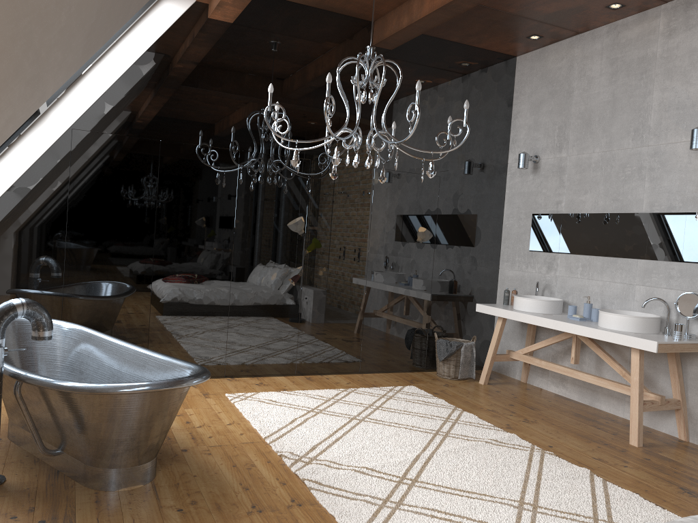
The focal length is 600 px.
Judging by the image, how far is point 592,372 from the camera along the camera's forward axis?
5289 mm

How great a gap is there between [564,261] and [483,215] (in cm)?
105

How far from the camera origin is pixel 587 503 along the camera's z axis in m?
3.18

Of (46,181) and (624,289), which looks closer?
(46,181)

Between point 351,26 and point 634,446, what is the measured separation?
4.23 metres

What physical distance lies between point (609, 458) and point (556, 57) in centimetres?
382

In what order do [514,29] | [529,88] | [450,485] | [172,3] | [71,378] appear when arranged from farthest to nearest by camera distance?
[529,88]
[514,29]
[172,3]
[71,378]
[450,485]

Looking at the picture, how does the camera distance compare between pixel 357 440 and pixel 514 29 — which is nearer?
pixel 357 440

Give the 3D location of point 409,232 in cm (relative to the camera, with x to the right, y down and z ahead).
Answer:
(60, -29, 601)

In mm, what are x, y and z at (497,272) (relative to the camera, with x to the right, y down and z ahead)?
(1594, 121, 6497)

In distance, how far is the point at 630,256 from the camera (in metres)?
4.99

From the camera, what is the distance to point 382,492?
10.3 ft

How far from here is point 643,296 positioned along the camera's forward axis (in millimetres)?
4865

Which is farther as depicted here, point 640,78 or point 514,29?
point 514,29

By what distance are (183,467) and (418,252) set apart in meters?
3.42

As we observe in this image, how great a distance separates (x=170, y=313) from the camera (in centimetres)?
509

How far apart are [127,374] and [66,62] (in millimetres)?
1830

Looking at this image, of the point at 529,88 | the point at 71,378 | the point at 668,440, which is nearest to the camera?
the point at 71,378

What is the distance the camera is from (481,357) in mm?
6486

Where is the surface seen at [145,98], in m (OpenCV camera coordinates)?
(-1.65, -1.32, 4.90)

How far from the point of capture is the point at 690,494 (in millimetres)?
3445

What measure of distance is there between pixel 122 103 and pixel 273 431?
2.85 meters

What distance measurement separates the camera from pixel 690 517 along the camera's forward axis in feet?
7.49
